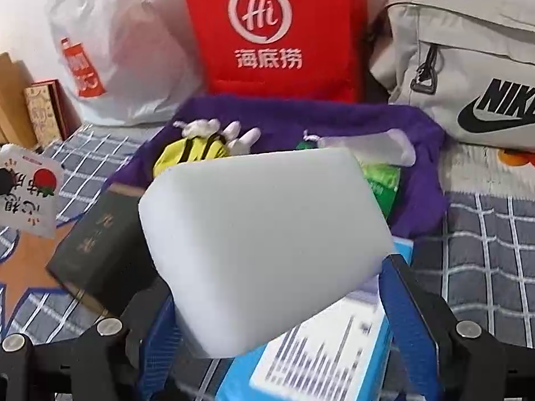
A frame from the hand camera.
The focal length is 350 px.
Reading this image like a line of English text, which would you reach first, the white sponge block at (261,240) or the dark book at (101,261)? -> The dark book.
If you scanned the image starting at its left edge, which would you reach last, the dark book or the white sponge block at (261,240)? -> The white sponge block.
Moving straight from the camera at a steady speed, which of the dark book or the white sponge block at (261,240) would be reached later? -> The dark book.
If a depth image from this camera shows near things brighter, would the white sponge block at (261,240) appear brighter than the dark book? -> Yes.
